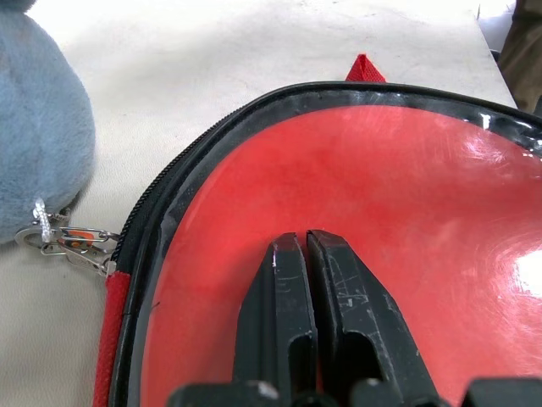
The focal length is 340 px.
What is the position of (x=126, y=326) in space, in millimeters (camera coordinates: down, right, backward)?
(30, -35, -81)

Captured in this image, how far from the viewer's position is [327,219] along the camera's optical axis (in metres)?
0.11

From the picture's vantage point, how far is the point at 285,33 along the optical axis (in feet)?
0.69

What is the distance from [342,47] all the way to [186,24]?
100 mm

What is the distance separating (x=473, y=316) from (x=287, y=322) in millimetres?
71

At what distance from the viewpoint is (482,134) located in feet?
0.48

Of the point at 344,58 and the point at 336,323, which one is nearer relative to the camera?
the point at 336,323

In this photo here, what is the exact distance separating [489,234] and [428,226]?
2.2cm

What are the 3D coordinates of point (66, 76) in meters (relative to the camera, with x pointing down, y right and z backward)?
(-0.043, -0.067, -0.109)

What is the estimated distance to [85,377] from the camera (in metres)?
0.10

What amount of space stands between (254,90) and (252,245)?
4.12 inches

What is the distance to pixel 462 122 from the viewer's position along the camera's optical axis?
0.15 metres

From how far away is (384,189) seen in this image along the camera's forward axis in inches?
4.97

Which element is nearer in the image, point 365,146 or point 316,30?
point 365,146

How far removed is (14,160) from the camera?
0.301ft

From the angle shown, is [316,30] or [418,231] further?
[316,30]

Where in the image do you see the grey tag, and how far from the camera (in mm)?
(39, 127), 98 mm

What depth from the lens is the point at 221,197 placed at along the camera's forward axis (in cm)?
10.9
